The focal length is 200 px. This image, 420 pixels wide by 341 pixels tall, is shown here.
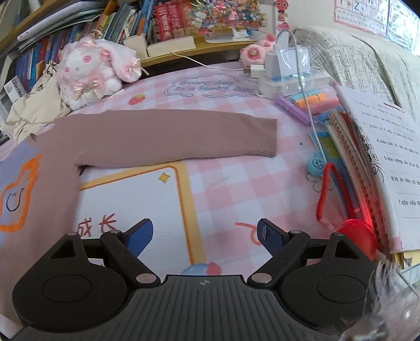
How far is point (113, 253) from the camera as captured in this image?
0.224 ft

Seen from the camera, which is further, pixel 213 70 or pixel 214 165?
pixel 213 70

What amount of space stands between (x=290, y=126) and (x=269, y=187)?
119 mm

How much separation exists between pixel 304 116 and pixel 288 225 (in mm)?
176

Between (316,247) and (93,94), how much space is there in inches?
19.64

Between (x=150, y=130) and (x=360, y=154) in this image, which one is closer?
(x=360, y=154)

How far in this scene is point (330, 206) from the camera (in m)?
0.184

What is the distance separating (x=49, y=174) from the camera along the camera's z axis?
0.868 ft

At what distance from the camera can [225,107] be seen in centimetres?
31.4

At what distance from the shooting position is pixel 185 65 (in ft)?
1.541

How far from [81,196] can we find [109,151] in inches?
3.23

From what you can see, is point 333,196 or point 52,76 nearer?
point 333,196

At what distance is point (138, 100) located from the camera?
0.374 metres

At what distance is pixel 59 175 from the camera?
0.260 metres

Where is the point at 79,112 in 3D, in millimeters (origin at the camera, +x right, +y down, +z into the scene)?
(-310, -157, 401)

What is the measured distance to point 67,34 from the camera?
0.342m

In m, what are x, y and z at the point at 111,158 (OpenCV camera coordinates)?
(-0.136, -0.024, 0.267)
